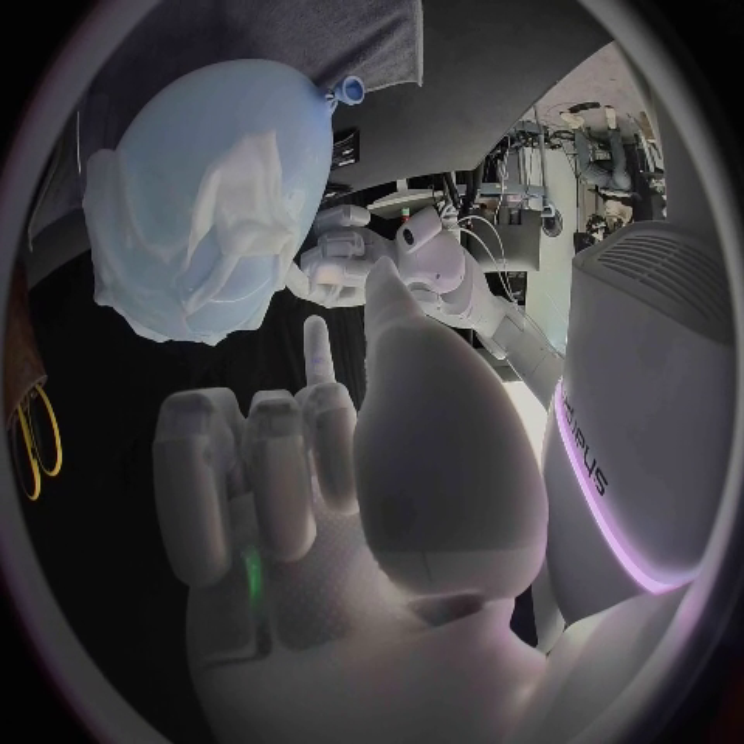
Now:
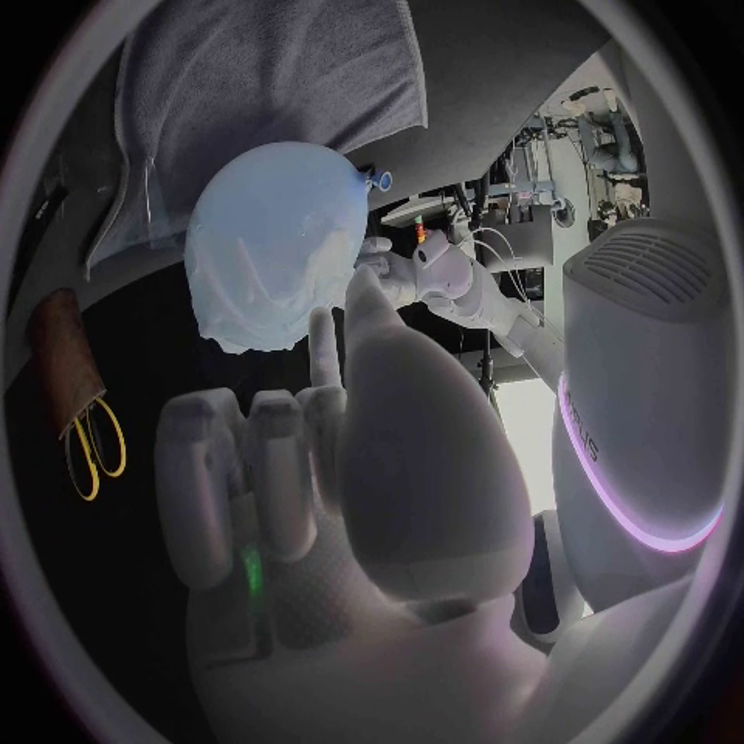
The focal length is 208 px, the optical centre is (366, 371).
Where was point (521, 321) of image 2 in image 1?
[508, 322]
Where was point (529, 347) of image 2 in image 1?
[513, 351]
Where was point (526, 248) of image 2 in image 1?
[512, 251]
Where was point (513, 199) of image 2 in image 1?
[504, 200]
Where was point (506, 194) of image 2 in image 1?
[496, 194]
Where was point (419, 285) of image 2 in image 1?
[400, 271]
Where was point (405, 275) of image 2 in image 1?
[384, 257]
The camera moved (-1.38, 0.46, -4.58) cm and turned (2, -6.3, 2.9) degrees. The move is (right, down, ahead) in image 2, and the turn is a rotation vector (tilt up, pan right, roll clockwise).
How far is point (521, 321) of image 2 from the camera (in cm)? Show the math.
In image 1: (508, 322)
Lens distortion: too large to triangulate
Depth ≈ 43.3 cm
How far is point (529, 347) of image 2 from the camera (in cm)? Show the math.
In image 1: (513, 351)
Lens distortion: too large to triangulate
Depth ≈ 42.1 cm
